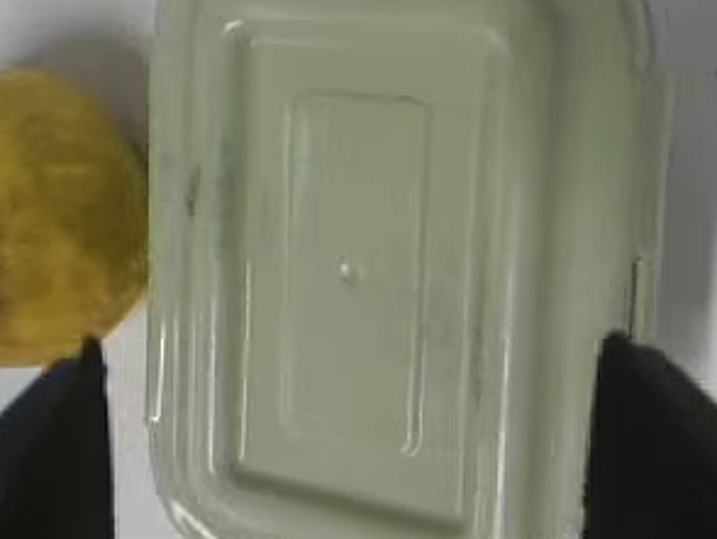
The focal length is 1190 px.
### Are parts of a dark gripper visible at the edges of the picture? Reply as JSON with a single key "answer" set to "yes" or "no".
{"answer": "yes"}

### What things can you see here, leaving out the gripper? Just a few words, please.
Plastic container, round fruit-like object, pale surface

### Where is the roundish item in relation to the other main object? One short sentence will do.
The round yellow object is next to the pale green container, on its left.

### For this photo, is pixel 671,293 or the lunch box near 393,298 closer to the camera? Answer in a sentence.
Of the lunch box near 393,298 and pixel 671,293, the one nearer the lens is the lunch box near 393,298.

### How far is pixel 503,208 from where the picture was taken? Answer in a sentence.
The z-distance from the camera to pixel 503,208 is 8.4 in.

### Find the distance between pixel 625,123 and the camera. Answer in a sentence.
Seen from the camera, pixel 625,123 lies at a depth of 8.2 in.

